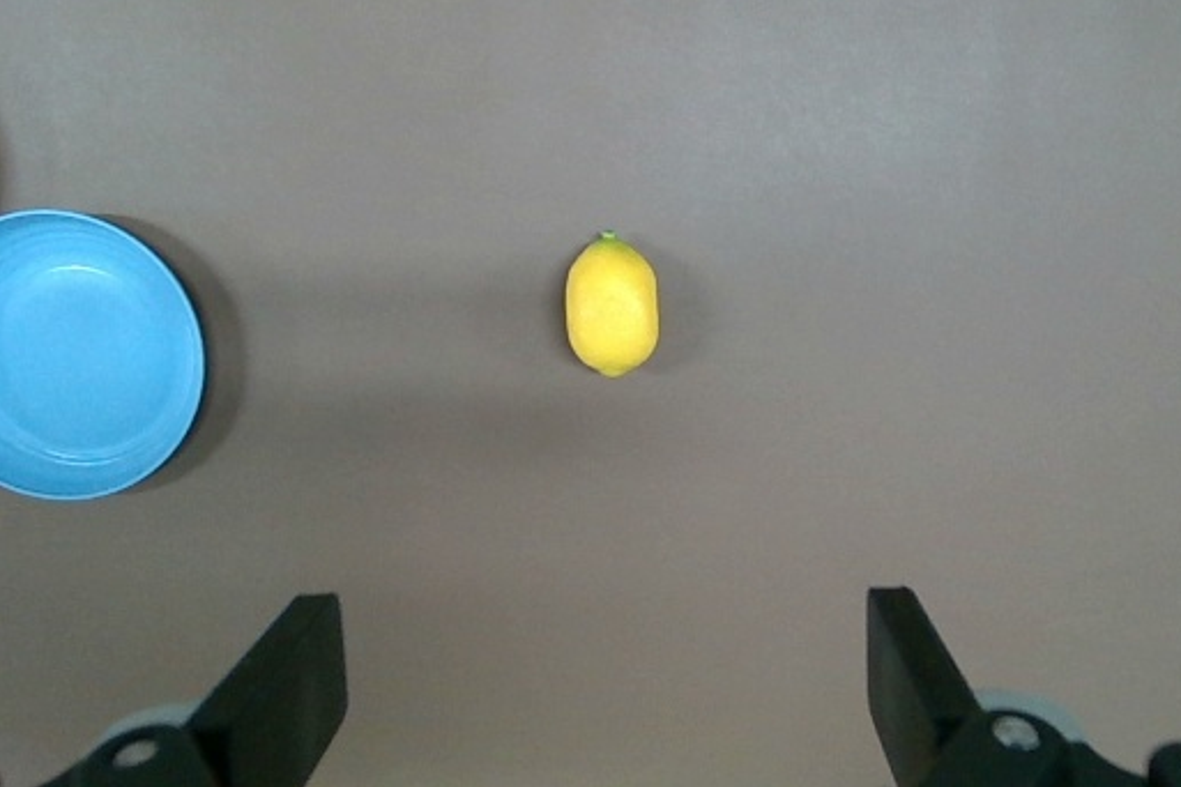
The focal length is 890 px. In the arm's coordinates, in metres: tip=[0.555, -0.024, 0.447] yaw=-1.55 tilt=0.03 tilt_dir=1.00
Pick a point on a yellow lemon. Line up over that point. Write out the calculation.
Yellow lemon: pixel (611, 307)
Going straight down, the gripper lands at: (657, 309)
Error right in the picture ≈ -0.028 m
Error up in the picture ≈ 0.004 m
Picture right, in the arm's axes = (cos(yaw), sin(yaw)) = (cos(-1.55), sin(-1.55)) = (0.021, -1.000)
Picture up, in the arm's axes = (-sin(yaw), cos(yaw)) = (1.000, 0.021)
Move = error right * picture right + error up * picture up = -0.028 * (0.021, -1.000) + 0.004 * (1.000, 0.021) = (0.003, 0.028) m
Target = tip + move = (0.555, -0.024) + (0.003, 0.028) = (0.558, 0.004) m
Distance to move = sqrt(0.003^2 + 0.028^2) = 0.028 m
Lined up before the move (within 0.02 m)? 0.028 >= 0.02, so no
